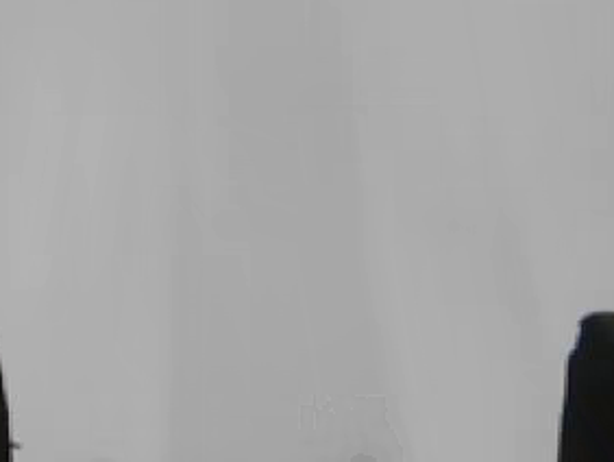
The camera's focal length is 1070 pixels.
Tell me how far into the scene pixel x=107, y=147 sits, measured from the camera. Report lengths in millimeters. 327 millimeters
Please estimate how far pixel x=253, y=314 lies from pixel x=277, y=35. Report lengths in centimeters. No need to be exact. 10 centimeters
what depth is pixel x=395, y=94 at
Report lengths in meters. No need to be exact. 0.34 meters
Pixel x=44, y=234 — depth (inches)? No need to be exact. 12 inches
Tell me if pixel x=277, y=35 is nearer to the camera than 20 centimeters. no
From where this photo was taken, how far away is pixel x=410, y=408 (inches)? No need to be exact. 11 inches
